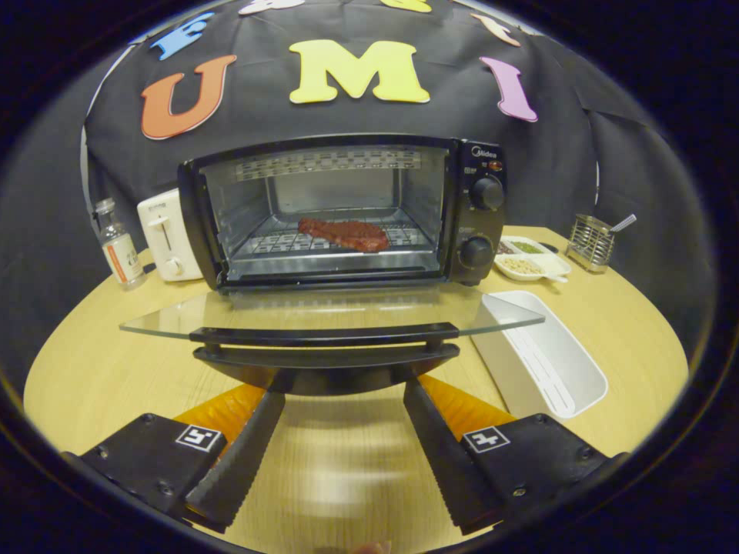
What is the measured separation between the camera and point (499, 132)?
506mm

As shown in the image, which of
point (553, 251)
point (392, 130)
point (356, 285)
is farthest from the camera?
point (392, 130)

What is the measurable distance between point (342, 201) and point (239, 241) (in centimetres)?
21.8

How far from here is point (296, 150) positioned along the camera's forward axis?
0.190 metres

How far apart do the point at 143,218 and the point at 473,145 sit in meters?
0.443

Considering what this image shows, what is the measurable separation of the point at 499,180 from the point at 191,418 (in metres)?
0.315

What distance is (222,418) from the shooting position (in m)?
0.076

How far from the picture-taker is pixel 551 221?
67.3cm

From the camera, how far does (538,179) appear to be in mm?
588

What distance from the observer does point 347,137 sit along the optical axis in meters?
0.188

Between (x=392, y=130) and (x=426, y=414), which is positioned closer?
(x=426, y=414)

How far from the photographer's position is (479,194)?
0.692 feet

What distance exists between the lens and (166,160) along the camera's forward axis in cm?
40.4

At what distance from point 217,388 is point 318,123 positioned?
60.4cm

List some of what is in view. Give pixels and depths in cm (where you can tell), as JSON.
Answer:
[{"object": "small clear bottle", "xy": [118, 245]}, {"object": "toaster oven", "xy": [342, 211], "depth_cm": 43.3}, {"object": "metal utensil holder", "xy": [592, 241]}, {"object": "white toaster", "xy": [167, 235], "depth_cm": 26.2}, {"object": "white rectangular tray", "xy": [542, 354], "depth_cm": 19.3}, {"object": "wire rack", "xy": [280, 241]}]

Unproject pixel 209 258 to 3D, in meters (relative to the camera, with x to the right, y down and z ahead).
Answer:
(-0.173, -0.024, 0.229)

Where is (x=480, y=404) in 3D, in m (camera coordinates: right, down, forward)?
(0.055, 0.070, 0.095)
